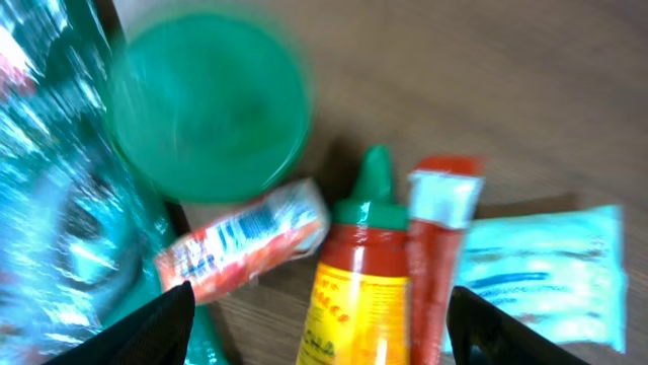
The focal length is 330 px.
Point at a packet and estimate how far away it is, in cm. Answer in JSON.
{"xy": [270, 233], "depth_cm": 13.6}
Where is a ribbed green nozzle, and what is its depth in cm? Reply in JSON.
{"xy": [370, 209], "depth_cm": 15.6}
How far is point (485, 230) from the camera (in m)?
0.174
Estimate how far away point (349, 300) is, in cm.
14.7
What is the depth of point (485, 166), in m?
0.201
